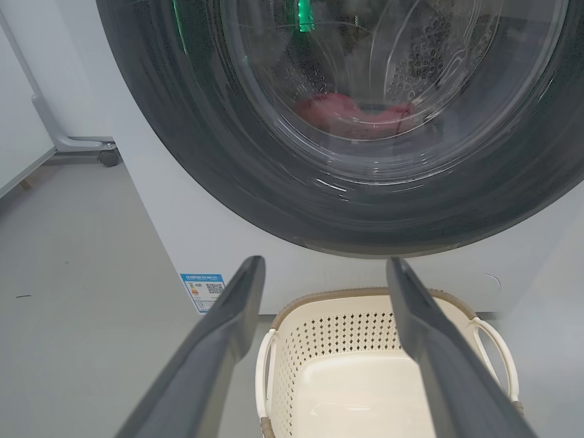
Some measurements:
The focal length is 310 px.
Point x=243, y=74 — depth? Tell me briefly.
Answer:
The distance from the camera to point x=243, y=74 is 31.9 centimetres.
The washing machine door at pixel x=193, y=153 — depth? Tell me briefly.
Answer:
The distance from the camera to the washing machine door at pixel x=193, y=153 is 32.5 centimetres.
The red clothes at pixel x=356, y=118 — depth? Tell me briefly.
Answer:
The distance from the camera to the red clothes at pixel x=356, y=118 is 39.7 centimetres.
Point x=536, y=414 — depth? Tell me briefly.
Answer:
The distance from the camera to point x=536, y=414 is 38.5 centimetres.
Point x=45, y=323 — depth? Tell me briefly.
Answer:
The distance from the camera to point x=45, y=323 is 60.6 centimetres.
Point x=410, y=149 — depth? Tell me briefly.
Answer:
The distance from the camera to point x=410, y=149 is 35.0 centimetres.
